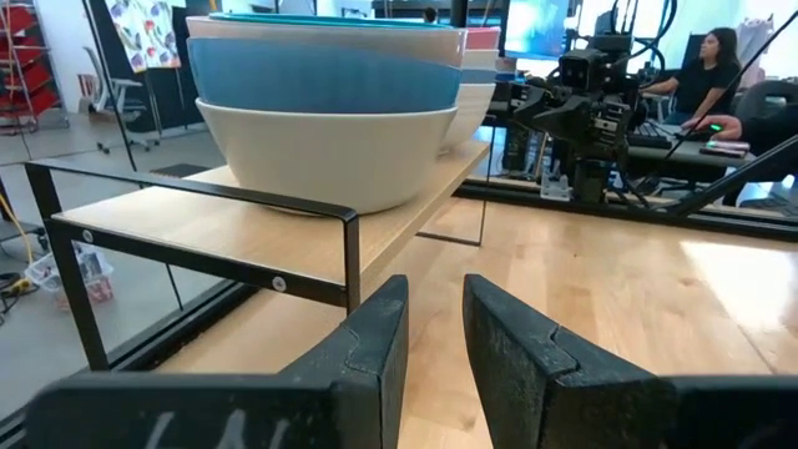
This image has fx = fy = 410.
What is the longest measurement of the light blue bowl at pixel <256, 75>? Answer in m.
0.147 m
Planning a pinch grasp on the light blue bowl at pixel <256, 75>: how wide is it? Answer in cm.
3.0 cm
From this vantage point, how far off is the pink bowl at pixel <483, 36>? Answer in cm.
38.1 cm
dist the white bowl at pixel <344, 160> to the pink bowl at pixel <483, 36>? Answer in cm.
24.7 cm
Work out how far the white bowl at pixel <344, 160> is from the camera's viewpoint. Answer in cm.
21.3 cm
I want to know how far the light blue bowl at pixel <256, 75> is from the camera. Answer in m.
0.192 m
